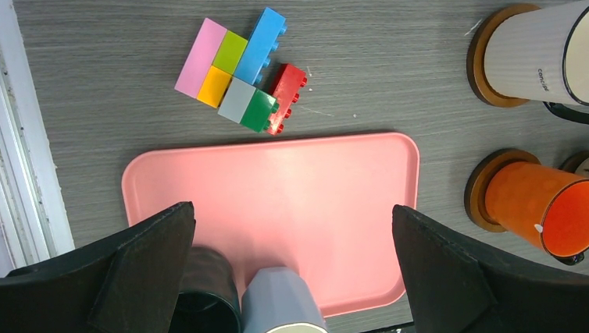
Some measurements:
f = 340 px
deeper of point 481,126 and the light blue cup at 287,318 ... point 481,126
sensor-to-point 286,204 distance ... 37 centimeters
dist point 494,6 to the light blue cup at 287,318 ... 38 centimeters
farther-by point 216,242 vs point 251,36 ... 7 centimeters
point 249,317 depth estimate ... 31 centimeters
